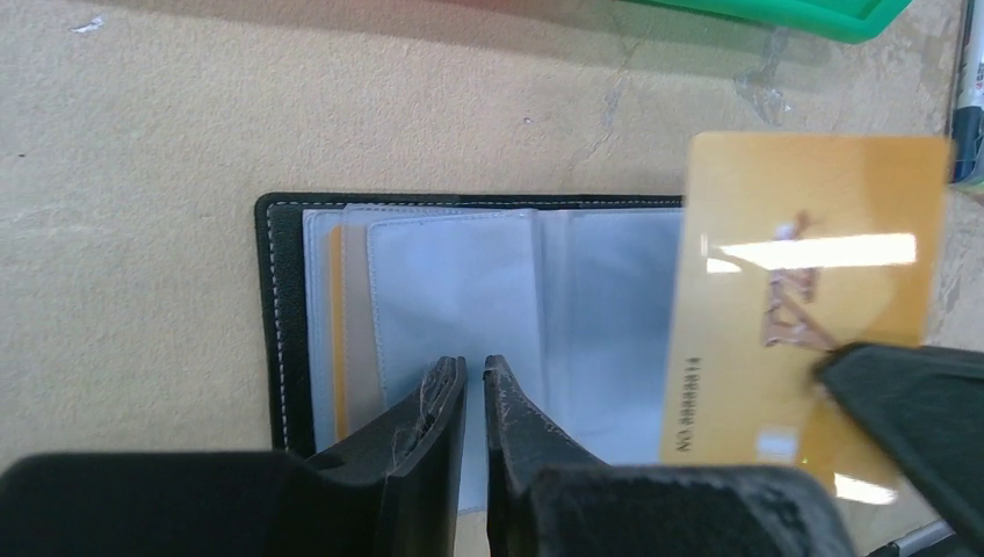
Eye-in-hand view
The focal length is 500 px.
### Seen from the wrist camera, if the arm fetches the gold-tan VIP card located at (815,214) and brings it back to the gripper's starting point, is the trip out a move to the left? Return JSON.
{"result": "no"}

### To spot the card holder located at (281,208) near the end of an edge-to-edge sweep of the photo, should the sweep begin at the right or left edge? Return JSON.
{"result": "right"}

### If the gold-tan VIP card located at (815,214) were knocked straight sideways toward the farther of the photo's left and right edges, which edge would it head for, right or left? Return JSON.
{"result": "left"}

